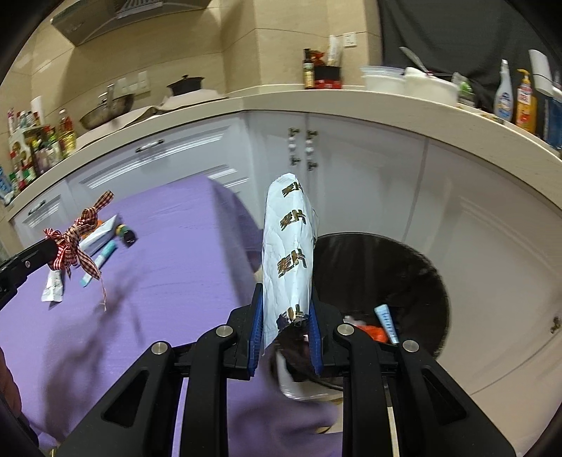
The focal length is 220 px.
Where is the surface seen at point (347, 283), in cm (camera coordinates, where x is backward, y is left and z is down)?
(-39.0, -11.9, 8.8)

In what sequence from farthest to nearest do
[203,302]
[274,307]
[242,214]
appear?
[242,214]
[203,302]
[274,307]

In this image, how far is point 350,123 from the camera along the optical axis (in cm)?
41.6

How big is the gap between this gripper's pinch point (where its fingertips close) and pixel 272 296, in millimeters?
31

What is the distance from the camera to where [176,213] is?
1.091 feet

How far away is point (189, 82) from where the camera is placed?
2.553 feet

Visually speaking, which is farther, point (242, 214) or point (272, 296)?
point (242, 214)

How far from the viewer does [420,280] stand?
0.304 meters

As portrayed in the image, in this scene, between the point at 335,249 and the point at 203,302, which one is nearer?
the point at 203,302

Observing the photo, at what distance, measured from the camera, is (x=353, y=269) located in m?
0.384

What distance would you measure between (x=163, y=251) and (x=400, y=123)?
1.379 ft

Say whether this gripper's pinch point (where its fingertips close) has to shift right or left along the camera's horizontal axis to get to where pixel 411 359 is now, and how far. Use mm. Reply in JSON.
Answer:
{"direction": "right", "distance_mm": 43}

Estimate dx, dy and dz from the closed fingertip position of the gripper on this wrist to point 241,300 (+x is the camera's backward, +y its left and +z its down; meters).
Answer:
(-0.080, 0.045, 0.028)

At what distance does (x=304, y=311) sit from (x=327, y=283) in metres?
0.316

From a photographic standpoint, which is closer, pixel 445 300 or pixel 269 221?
pixel 269 221

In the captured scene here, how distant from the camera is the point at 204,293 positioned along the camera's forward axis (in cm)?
20.1

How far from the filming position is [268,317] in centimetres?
9.8

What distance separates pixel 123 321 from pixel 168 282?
0.235ft

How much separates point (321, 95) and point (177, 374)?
525 millimetres

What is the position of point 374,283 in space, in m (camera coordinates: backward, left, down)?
(-0.381, -0.172, 0.090)

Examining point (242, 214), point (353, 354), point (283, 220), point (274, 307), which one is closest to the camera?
point (353, 354)

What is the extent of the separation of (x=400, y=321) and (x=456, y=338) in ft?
0.597

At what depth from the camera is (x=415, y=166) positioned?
13.11 inches

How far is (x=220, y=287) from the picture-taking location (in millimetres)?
209

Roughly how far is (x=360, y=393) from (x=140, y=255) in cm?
30.3

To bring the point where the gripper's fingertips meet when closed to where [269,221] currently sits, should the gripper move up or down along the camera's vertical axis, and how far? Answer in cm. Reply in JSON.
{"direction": "up", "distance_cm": 4.5}

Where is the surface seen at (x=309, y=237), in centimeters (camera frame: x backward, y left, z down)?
(-11.5, -1.3, 0.0)
